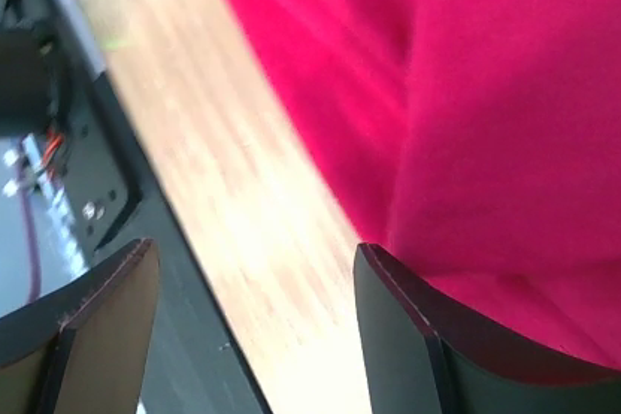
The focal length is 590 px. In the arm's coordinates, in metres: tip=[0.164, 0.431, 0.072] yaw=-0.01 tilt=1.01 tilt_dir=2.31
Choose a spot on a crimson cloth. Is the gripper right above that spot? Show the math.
Crimson cloth: pixel (488, 12)
Going straight down, the gripper lands at: (377, 217)
Gap right in the image: about 0.038 m
Gap up in the image: about 0.059 m
Image right, in the arm's axes = (cos(yaw), sin(yaw)) = (cos(-0.01), sin(-0.01)) = (1.000, -0.010)
Image up, in the arm's axes = (-sin(yaw), cos(yaw)) = (0.010, 1.000)
Move = gap right * image right + gap up * image up = 0.038 * (1.000, -0.010) + 0.059 * (0.010, 1.000) = (0.039, 0.059) m
New position = tip + move = (0.164, 0.431) + (0.039, 0.059) = (0.203, 0.490) m
Distance to move = sqrt(0.039^2 + 0.059^2) = 0.071 m
Lined up (within 0.02 m)? 0.071 >= 0.02, so no
